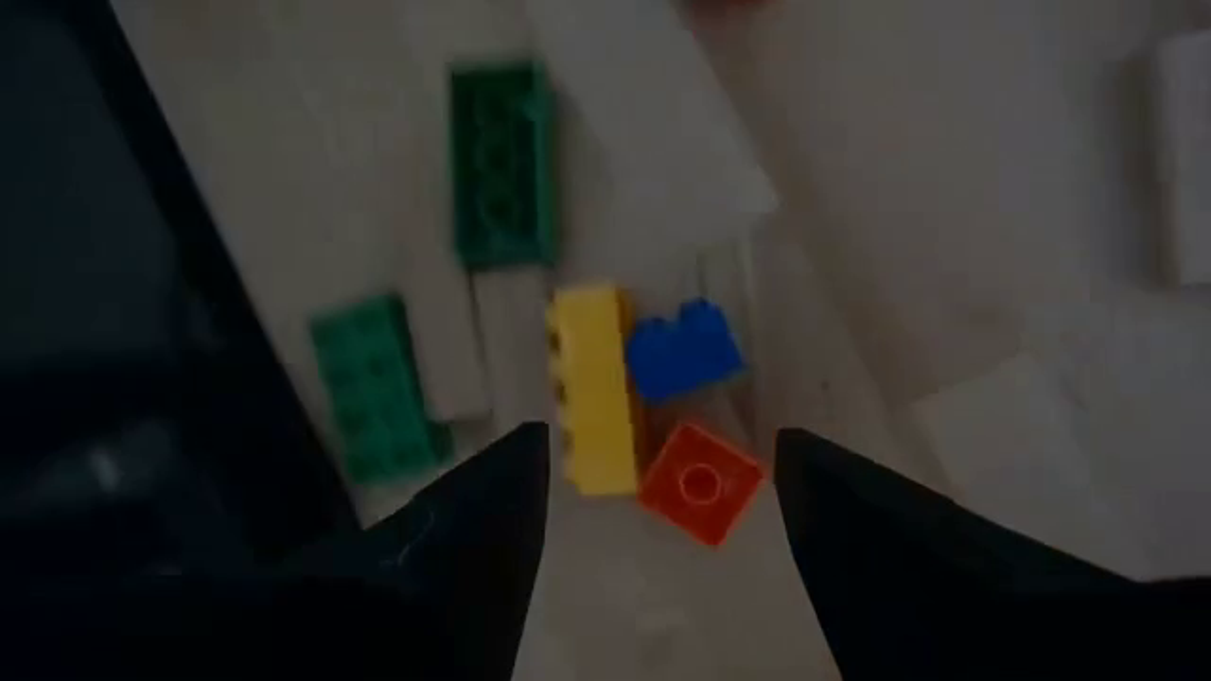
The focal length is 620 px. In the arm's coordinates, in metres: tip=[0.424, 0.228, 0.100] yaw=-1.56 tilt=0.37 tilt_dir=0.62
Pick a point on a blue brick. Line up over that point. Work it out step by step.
Blue brick: at (682, 350)
Where the gripper would land: (702, 389)
Offset right in the image ≈ -0.006 m
Offset up in the image ≈ 0.011 m
Image right, in the arm's axes = (cos(yaw), sin(yaw)) = (cos(-1.56), sin(-1.56)) = (0.011, -1.000)
Image up, in the arm's axes = (-sin(yaw), cos(yaw)) = (1.000, 0.011)
Move = offset right × image right + offset up × image up = -0.006 × (0.011, -1.000) + 0.011 × (1.000, 0.011) = (0.011, 0.006) m
Target = tip + move = (0.424, 0.228) + (0.011, 0.006) = (0.435, 0.234) m
Distance to move = √(0.011² + 0.006²) = 0.013 m
Already lined up (within 0.02 m)? 0.013 < 0.02, so yes
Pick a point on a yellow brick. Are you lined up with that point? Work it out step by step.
Yellow brick: at (591, 386)
Where the gripper would land: (702, 389)
Offset right in the image ≈ -0.034 m
Offset up in the image ≈ -0.001 m
Image right, in the arm's axes = (cos(yaw), sin(yaw)) = (cos(-1.56), sin(-1.56)) = (0.011, -1.000)
Image up, in the arm's axes = (-sin(yaw), cos(yaw)) = (1.000, 0.011)
Move = offset right × image right + offset up × image up = -0.034 × (0.011, -1.000) + (-0.001) × (1.000, 0.011) = (-0.001, 0.034) m
Target = tip + move = (0.424, 0.228) + (-0.001, 0.034) = (0.423, 0.262) m
Distance to move = √((-0.001)² + 0.034²) = 0.034 m
Lined up (within 0.02 m)? 0.034 ≥ 0.02, so no
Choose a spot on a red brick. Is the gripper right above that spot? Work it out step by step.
Red brick: at (701, 479)
Where the gripper would land: (702, 389)
Offset right in the image ≈ 0.000 m
Offset up in the image ≈ -0.030 m
Image right, in the arm's axes = (cos(yaw), sin(yaw)) = (cos(-1.56), sin(-1.56)) = (0.011, -1.000)
Image up, in the arm's axes = (-sin(yaw), cos(yaw)) = (1.000, 0.011)
Move = offset right × image right + offset up × image up = 0.000 × (0.011, -1.000) + (-0.030) × (1.000, 0.011) = (-0.030, 0.000) m
Target = tip + move = (0.424, 0.228) + (-0.030, 0.000) = (0.394, 0.228) m
Distance to move = √((-0.030)² + 0.000²) = 0.030 m
Lined up (within 0.02 m)? 0.030 ≥ 0.02, so no
